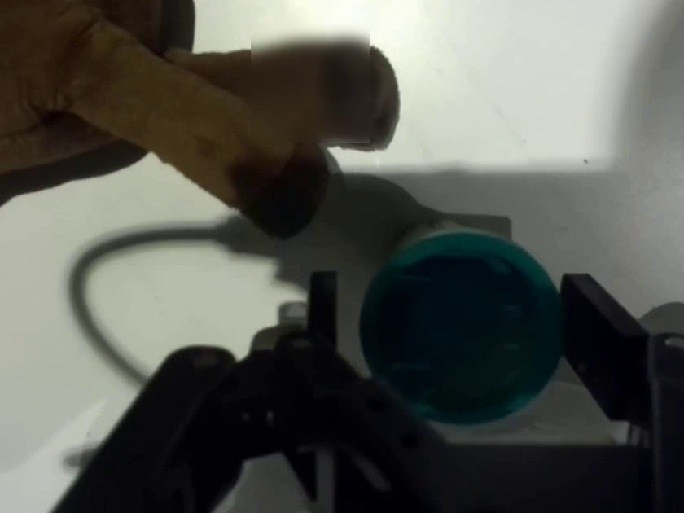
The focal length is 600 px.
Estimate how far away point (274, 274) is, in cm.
20.8
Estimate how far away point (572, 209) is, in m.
0.195
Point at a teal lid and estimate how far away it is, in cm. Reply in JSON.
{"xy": [459, 312], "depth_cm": 15.0}
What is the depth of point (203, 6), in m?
0.190
